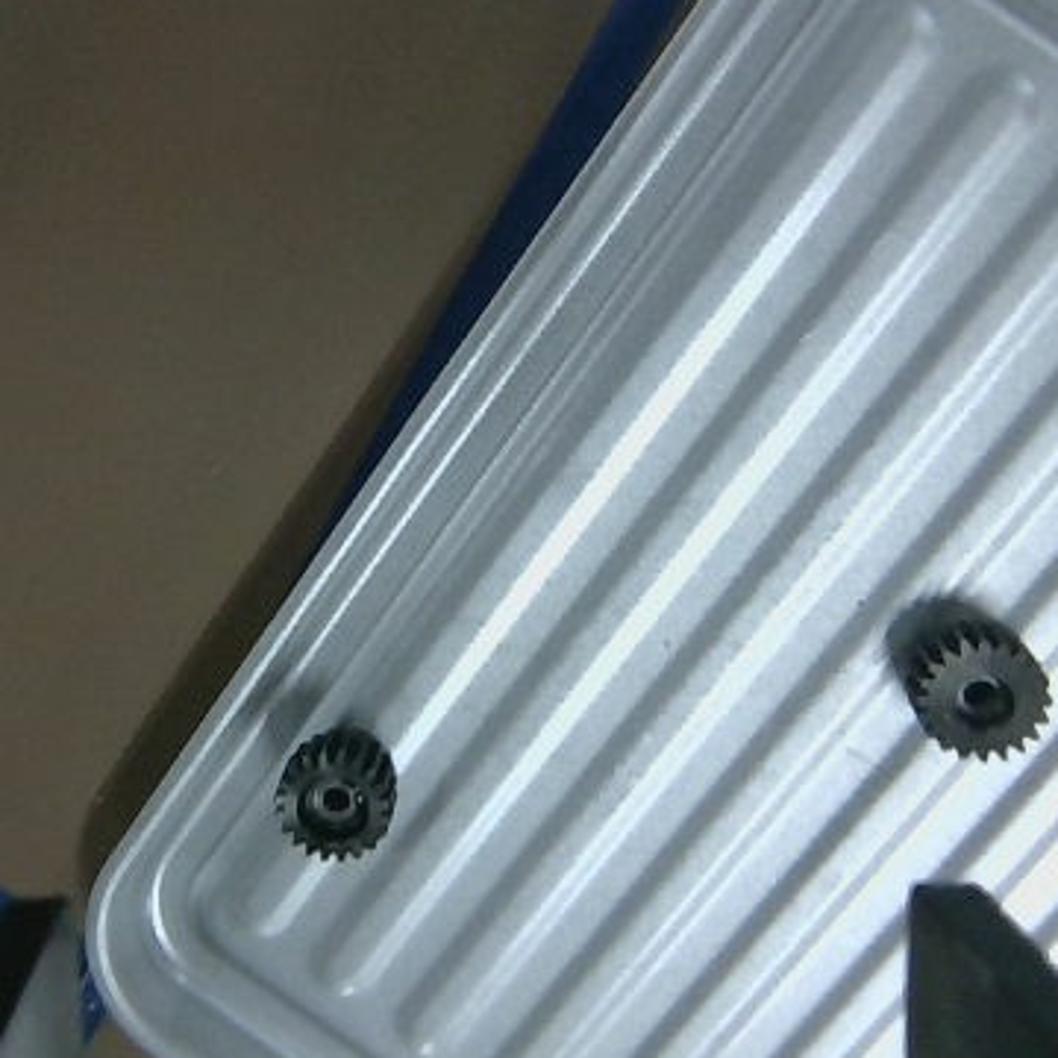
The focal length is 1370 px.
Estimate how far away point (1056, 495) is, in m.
0.231
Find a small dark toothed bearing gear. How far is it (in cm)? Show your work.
Position in the image: (339, 777)
Endpoints: (336, 730), (336, 859)
Apparent span = 859 - 730 = 129 px
Real span: about 2.3 cm
Distance = focal length * real span / apparent span = 1370 * 2.3 / 129 = 24.4 cm
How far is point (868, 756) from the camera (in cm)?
24.3
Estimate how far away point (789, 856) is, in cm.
24.9
